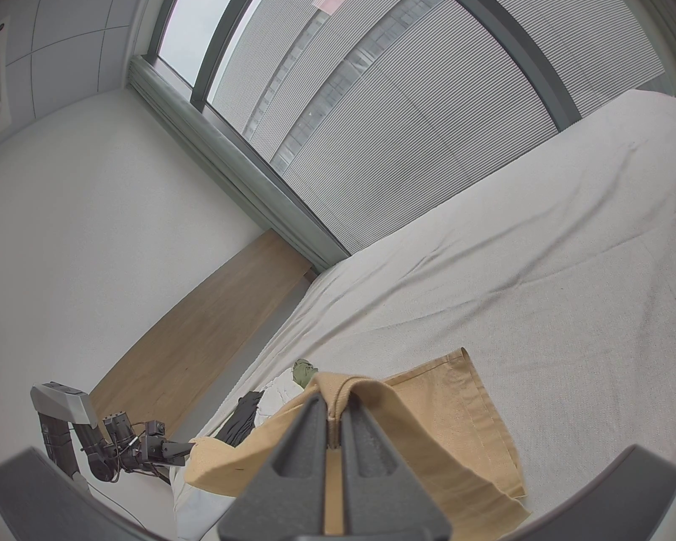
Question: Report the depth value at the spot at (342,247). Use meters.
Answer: Approximately 1.423 meters.

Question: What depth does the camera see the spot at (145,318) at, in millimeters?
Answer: Approximately 834 millimeters.

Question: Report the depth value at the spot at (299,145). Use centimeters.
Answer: Approximately 116.2 centimeters.

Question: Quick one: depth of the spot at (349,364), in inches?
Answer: Approximately 18.8 inches.

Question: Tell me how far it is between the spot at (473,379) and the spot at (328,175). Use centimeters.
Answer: Approximately 120.5 centimeters.

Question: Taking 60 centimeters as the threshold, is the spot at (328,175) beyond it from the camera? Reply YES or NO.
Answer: YES.

